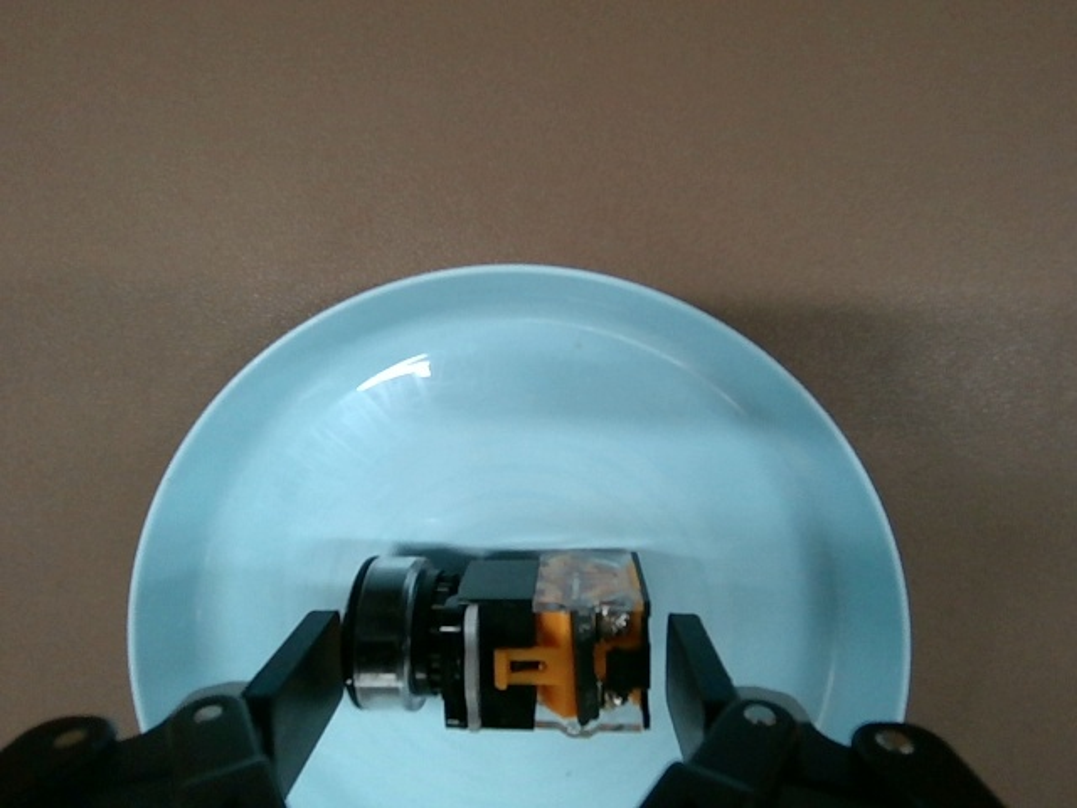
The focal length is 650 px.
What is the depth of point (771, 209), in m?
0.162
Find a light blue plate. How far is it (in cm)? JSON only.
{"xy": [483, 408], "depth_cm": 16.1}
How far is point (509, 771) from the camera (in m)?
0.171
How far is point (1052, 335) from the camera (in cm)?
16.3
